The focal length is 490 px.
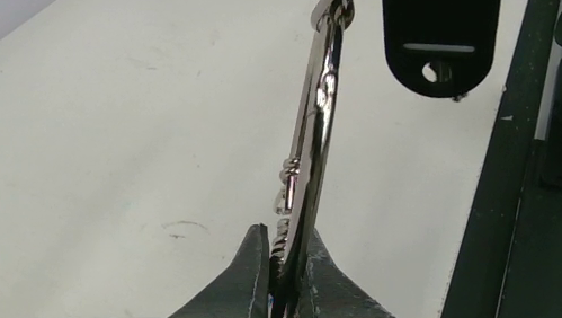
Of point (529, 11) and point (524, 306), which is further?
point (529, 11)

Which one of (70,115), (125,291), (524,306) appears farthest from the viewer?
(70,115)

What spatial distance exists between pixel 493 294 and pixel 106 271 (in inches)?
12.42

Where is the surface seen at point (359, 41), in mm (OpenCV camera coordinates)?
(99, -146, 612)

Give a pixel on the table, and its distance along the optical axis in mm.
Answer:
(70, 150), 539 mm

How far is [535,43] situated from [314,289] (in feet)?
1.907

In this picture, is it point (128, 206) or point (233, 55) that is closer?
point (128, 206)

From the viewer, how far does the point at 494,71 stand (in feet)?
1.773

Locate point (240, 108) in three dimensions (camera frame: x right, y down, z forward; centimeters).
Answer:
(-4.5, -5.5, 54.9)

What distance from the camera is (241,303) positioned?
8.5cm

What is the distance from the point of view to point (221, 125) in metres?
0.533

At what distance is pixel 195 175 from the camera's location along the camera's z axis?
485mm

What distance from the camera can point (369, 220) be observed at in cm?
41.8

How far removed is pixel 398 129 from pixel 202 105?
222 mm

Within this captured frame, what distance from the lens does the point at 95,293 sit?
0.404 metres

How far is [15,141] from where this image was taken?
56.6 centimetres

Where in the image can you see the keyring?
[314,117]

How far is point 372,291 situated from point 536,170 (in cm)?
19.6

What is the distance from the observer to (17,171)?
527 mm
